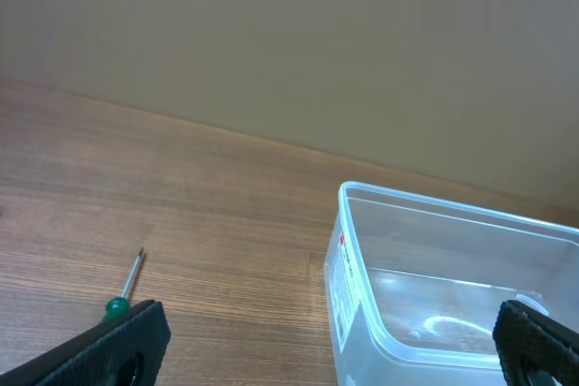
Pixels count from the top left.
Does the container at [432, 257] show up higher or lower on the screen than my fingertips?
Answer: In the picture, the container at [432, 257] appears higher than the fingertips.
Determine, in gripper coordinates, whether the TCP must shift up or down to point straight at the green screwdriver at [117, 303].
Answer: For pointing at the green screwdriver at [117, 303], the required vertical shift in the gripper's frame is down.
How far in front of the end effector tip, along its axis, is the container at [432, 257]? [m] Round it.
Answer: About 0.25 metres, forward only.
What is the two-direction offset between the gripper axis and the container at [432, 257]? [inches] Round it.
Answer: The sideways and vertical offset from the gripper's axis to the container at [432, 257] is 4 inches right and 6 inches down.
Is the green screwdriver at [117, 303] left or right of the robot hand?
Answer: Left for the green screwdriver at [117, 303].
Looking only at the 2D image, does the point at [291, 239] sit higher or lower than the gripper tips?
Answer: The point at [291, 239] is higher in the 2D image.
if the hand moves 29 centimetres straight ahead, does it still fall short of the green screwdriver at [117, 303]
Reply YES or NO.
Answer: NO.
